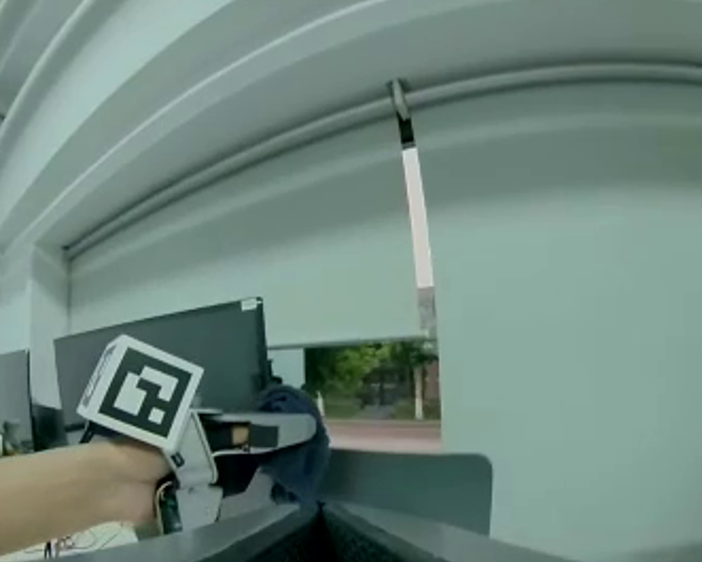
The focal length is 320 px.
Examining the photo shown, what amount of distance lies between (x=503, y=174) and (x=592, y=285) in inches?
11.82

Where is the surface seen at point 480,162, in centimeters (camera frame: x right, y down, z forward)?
(29.4, -27.7, 71.7)

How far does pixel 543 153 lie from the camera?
665 millimetres

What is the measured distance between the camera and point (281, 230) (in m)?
0.890

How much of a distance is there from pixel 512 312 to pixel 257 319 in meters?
0.523

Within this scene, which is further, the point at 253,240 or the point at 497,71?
the point at 253,240

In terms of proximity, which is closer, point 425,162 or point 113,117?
point 425,162

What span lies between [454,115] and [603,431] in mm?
776

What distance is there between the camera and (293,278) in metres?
0.844

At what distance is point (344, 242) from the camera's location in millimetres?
808

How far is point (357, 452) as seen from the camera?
40.3 cm

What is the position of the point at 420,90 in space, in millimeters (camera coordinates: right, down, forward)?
(177, -481, 771)

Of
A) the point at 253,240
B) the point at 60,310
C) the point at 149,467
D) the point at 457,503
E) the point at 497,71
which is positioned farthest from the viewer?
the point at 60,310

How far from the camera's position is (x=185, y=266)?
3.352 feet

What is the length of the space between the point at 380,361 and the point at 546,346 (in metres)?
0.373

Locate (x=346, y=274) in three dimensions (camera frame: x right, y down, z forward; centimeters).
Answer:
(-1.0, -1.6, 78.8)

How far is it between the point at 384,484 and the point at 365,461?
4.3 centimetres

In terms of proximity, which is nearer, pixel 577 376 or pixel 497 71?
pixel 577 376

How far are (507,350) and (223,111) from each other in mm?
920

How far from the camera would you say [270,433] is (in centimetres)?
23.8

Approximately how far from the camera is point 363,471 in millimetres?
395

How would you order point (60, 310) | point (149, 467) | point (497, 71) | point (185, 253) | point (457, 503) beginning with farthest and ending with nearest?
1. point (60, 310)
2. point (185, 253)
3. point (497, 71)
4. point (457, 503)
5. point (149, 467)

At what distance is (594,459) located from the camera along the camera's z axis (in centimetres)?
50.3
